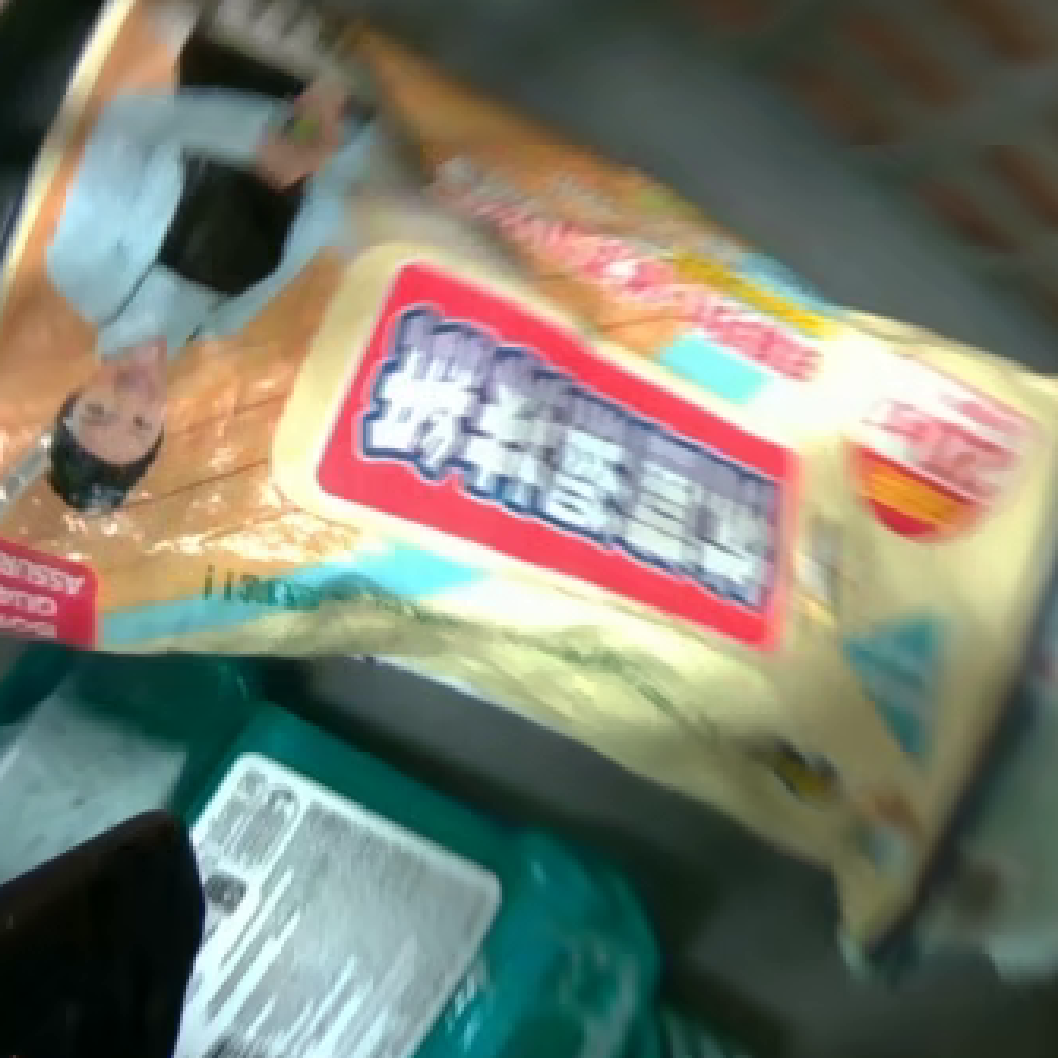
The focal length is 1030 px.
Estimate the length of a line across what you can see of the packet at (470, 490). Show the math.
Real size ~ 21.1 cm
Endpoints: (1, 284), (1001, 724)
Size in pixels = sqrt((1001 - 1)**2 + (724 - 284)**2) = 1093 px
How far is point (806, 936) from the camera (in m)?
0.25
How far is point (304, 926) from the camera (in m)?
0.19
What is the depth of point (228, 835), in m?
0.19
